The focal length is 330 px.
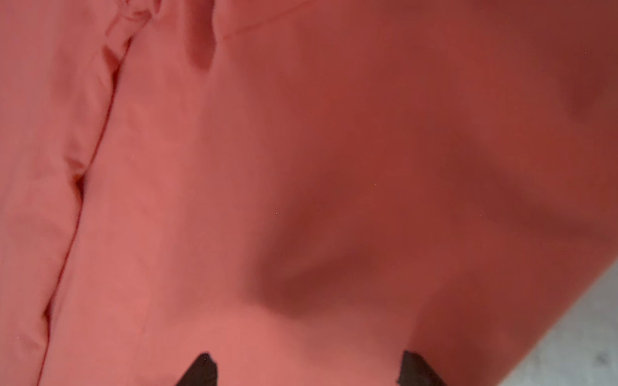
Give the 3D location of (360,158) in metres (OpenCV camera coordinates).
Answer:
(0.015, -0.010, 0.102)

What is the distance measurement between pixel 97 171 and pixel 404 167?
0.124 m

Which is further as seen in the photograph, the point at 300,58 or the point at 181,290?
the point at 181,290

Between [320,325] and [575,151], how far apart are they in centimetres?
8.7

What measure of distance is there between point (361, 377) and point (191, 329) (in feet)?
0.220

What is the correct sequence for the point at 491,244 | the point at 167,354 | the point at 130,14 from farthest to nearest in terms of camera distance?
1. the point at 167,354
2. the point at 130,14
3. the point at 491,244

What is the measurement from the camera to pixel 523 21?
0.083m

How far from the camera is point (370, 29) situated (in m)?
0.094

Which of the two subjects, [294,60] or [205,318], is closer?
[294,60]

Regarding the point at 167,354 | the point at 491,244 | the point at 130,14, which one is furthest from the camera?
the point at 167,354

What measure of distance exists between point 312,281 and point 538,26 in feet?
0.303

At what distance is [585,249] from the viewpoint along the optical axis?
88 mm

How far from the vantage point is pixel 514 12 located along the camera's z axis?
8.3cm

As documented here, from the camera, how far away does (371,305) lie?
10.8 centimetres

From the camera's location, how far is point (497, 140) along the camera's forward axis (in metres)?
0.089

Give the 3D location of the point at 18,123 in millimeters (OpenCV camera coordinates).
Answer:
(-134, -30, 152)

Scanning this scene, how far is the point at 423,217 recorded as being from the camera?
0.325 ft

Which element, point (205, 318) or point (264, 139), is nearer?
point (264, 139)

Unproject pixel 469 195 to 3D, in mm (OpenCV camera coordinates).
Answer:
(45, 1, 94)

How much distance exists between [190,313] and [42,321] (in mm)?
96

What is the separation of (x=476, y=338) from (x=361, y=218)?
0.154 ft

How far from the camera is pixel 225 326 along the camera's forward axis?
12.7 centimetres

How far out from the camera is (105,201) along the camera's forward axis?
0.458ft
